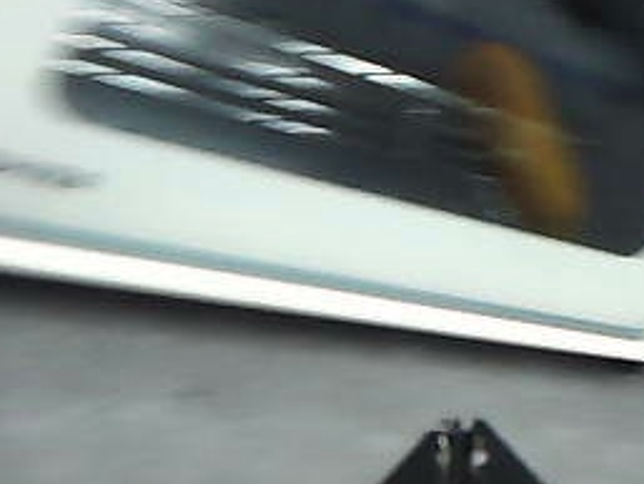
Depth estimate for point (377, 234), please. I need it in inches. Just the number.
13.0
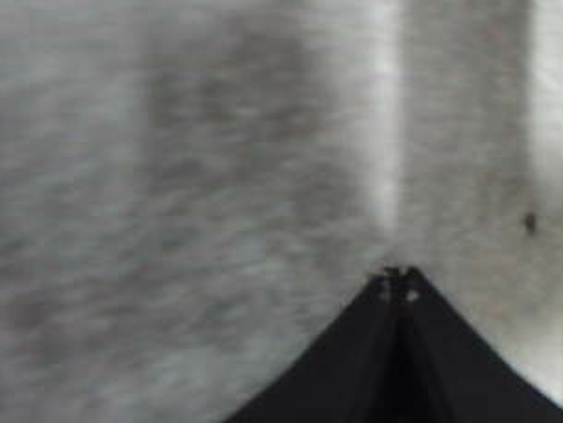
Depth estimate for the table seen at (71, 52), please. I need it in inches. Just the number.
4.1
